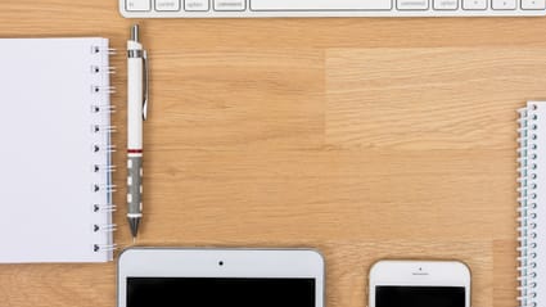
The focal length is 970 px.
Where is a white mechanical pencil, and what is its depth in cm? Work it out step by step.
Pixel: (136, 127)
Edge pixels: (134, 240), (136, 25)
Apparent size = sqrt((136 - 134)**2 + (240 - 25)**2) = 215 px
Real size ~ 13.9 cm
Depth = focal length * real size / apparent size = 970 * 13.9 / 215 = 62.7 cm
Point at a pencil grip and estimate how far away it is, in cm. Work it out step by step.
Pixel: (135, 186)
Edge pixels: (134, 157), (136, 216)
Apparent size = sqrt((136 - 134)**2 + (216 - 157)**2) = 59 px
Real size ~ 3.8 cm
Depth = focal length * real size / apparent size = 970 * 3.8 / 59 = 62.5 cm
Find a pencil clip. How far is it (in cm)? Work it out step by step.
Pixel: (145, 85)
Edge pixels: (145, 50), (145, 120)
Apparent size = 120 - 50 = 70 px
Real size ~ 4.5 cm
Depth = focal length * real size / apparent size = 970 * 4.5 / 70 = 62.4 cm
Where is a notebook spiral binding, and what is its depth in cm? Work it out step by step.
Pixel: (102, 150)
Edge pixels: (102, 48), (102, 251)
Apparent size = 251 - 48 = 203 px
Real size ~ 13.1 cm
Depth = focal length * real size / apparent size = 970 * 13.1 / 203 = 62.6 cm
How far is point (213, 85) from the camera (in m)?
0.634
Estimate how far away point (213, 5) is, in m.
0.625
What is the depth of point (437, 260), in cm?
63.2
